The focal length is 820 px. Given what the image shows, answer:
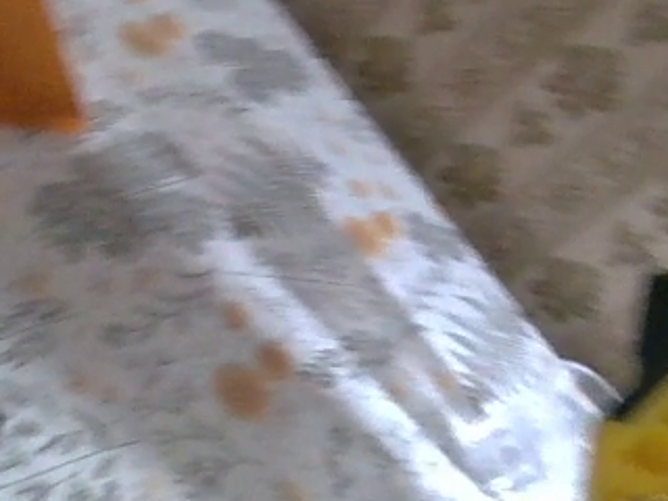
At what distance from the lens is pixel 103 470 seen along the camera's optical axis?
0.41 metres

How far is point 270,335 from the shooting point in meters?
0.55

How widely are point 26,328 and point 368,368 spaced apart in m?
0.25

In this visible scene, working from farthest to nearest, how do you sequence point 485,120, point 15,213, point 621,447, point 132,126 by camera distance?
1. point 485,120
2. point 132,126
3. point 15,213
4. point 621,447

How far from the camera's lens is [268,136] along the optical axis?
0.68 metres

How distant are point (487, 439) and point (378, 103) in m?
0.38

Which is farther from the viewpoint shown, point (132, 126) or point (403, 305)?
point (403, 305)

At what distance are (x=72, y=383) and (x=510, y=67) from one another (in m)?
0.52

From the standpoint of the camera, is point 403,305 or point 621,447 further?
point 403,305

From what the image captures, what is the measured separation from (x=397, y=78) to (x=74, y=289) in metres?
0.47

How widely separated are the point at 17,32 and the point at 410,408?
1.240ft

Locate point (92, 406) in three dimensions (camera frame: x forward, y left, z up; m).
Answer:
(0.425, 0.130, -0.084)

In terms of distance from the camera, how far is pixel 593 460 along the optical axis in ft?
0.56

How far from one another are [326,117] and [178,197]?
23.1 centimetres

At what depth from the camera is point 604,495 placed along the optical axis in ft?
0.54

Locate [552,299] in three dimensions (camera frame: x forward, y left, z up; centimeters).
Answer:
(81.1, -20.6, -4.7)

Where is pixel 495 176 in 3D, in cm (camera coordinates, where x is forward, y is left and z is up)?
(80.7, -15.3, 7.1)

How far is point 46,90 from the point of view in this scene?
1.683 feet

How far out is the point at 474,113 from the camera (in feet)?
2.63

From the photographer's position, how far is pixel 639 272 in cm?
76.1

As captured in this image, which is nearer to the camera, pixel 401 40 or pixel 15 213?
pixel 15 213

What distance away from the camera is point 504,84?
77.9 cm

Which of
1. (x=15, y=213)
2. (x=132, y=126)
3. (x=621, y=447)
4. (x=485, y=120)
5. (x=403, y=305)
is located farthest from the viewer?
(x=485, y=120)
